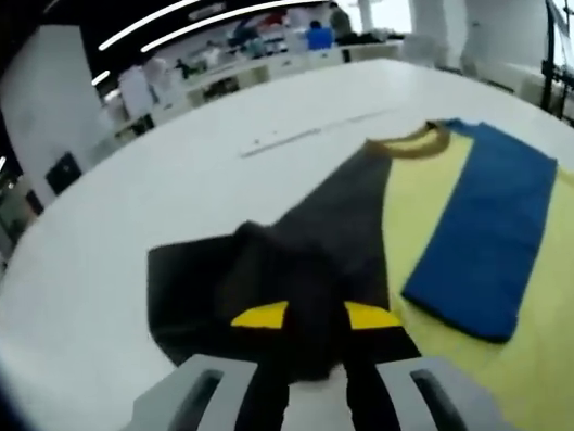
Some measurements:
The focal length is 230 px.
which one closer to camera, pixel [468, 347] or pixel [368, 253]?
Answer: Should be pixel [468, 347].
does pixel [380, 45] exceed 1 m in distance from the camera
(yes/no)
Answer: yes
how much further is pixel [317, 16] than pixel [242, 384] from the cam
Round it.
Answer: Roughly 4.12 m.
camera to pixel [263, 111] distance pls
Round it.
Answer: That's 0.49 m.
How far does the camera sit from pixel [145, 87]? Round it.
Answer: I'd say 1.60 m.
